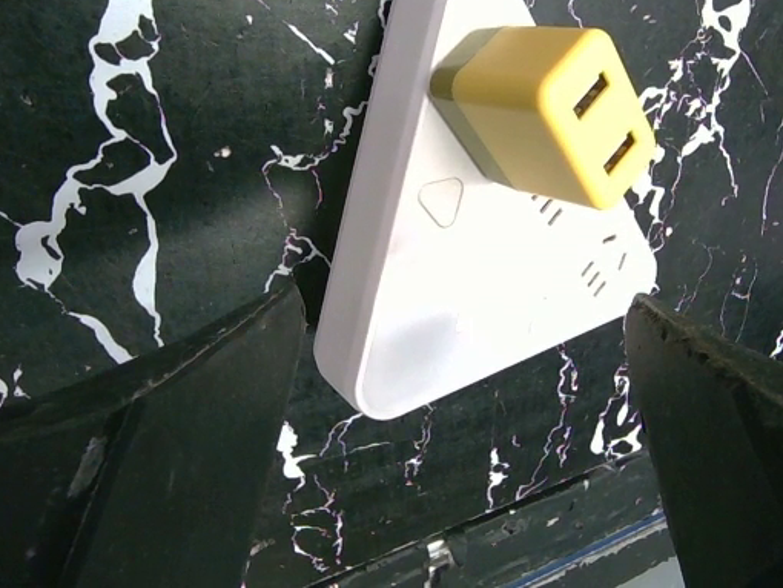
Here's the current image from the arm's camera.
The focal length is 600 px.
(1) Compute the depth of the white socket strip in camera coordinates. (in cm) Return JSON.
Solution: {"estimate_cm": 18.3}
